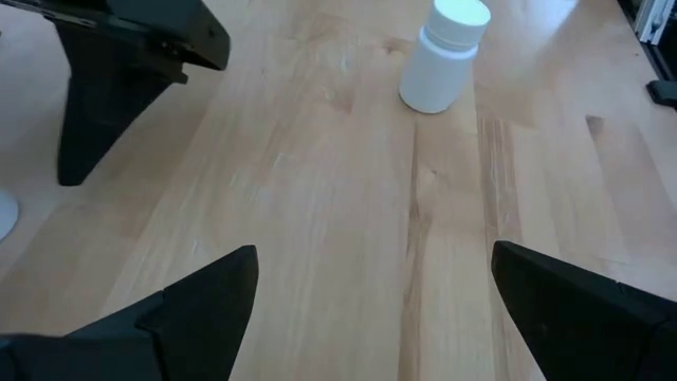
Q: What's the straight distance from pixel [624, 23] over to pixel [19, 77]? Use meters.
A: Around 0.552 meters.
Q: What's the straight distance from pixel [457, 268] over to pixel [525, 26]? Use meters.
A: Around 0.283 meters.
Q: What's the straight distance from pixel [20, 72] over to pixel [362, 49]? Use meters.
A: Around 0.238 meters.
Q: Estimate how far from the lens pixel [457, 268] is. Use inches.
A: Around 7.5 inches.
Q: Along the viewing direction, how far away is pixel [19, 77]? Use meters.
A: Around 0.218 meters.
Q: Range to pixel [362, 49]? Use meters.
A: Around 0.283 meters.
